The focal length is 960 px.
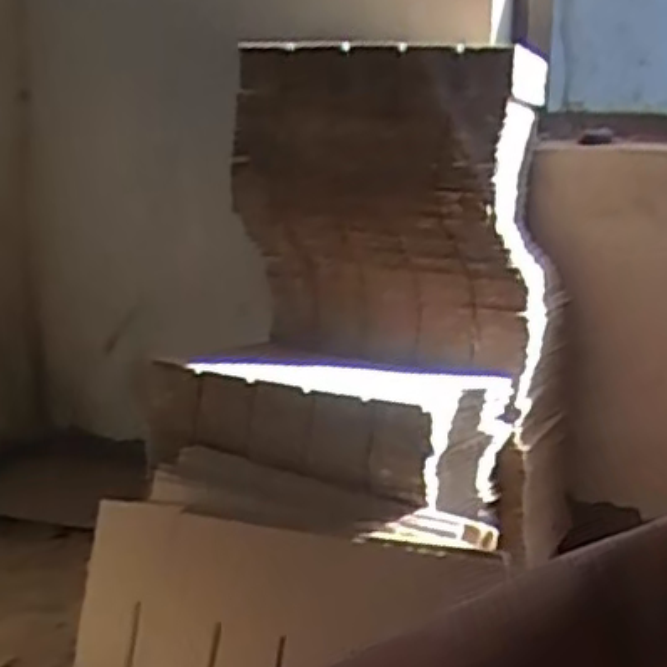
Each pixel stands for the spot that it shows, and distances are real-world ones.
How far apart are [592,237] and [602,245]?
1.5 centimetres

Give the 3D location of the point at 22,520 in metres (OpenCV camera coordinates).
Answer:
(-0.362, 0.218, 1.139)

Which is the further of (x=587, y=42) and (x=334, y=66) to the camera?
(x=587, y=42)

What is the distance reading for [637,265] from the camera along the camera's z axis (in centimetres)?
105.4

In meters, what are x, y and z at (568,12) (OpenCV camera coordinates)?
(0.280, -0.382, 1.136)

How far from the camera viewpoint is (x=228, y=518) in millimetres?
795

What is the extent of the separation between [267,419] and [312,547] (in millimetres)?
119

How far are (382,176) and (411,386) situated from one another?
22.1cm

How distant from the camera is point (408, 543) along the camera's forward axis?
732mm

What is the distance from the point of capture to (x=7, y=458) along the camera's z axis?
46.71 inches

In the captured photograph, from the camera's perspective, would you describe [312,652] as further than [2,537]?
No

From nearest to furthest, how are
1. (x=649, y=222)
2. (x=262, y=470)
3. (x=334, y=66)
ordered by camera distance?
(x=262, y=470) < (x=334, y=66) < (x=649, y=222)

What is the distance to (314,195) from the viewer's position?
966 millimetres

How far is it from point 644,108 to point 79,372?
922 millimetres

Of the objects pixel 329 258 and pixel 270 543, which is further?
pixel 329 258

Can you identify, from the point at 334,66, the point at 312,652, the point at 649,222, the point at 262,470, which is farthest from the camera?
the point at 649,222

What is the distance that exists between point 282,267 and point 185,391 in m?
0.183

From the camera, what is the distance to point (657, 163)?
104.6 cm

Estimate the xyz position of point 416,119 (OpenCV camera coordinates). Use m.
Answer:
(0.082, -0.211, 0.947)

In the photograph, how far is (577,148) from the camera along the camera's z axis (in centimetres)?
105.7

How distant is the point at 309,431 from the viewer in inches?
31.59

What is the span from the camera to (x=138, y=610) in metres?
0.808

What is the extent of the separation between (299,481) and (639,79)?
0.641 metres
